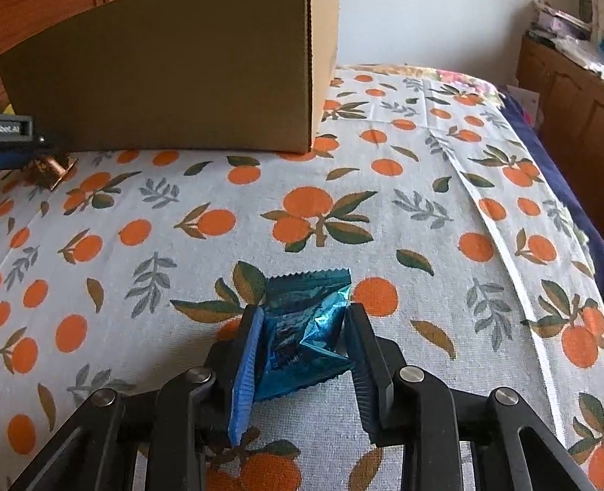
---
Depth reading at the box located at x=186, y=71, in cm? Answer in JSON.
{"value_cm": 17.0}

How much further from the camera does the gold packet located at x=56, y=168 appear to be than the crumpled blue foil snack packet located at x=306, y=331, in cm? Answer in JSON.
{"value_cm": 9.6}

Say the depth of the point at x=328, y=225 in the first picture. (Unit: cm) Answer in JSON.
{"value_cm": 16.6}

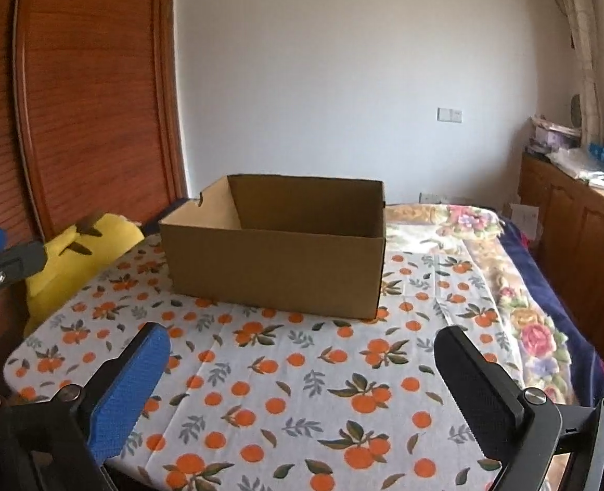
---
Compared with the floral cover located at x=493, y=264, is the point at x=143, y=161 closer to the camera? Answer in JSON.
{"value": false}

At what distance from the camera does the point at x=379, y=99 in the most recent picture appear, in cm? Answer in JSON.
{"value_cm": 190.1}

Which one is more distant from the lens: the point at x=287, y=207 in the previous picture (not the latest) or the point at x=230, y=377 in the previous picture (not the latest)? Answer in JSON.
{"value": "point at x=287, y=207 in the previous picture (not the latest)"}

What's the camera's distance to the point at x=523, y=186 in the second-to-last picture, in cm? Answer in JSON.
{"value_cm": 18.8}

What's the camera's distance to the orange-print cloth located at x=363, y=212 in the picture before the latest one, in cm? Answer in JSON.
{"value_cm": 17.2}

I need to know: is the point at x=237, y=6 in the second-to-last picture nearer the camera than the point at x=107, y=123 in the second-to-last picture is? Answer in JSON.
{"value": true}

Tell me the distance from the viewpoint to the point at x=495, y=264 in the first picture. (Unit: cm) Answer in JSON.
{"value_cm": 14.5}

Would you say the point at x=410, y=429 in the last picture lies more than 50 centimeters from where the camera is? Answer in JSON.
{"value": false}

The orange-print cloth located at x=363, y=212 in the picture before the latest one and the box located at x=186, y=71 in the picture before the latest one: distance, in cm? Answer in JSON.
{"value_cm": 14.0}

